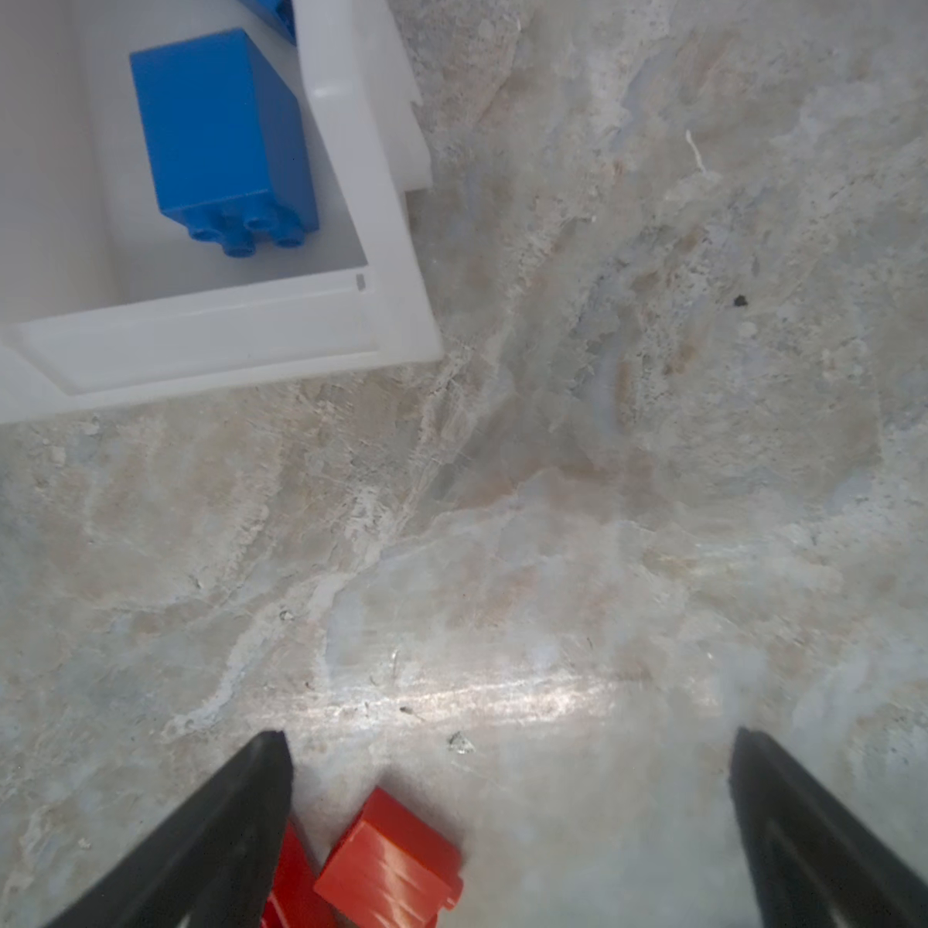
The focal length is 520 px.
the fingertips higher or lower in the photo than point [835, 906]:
higher
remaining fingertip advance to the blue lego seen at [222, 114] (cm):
9.7
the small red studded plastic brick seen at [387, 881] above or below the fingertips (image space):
below
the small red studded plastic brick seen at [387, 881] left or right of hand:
left
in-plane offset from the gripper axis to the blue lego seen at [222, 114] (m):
left: 0.073; up: 0.103
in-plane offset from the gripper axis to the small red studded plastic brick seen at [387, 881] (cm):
left: 4.0; down: 10.6
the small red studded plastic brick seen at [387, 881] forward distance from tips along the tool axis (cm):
3.5
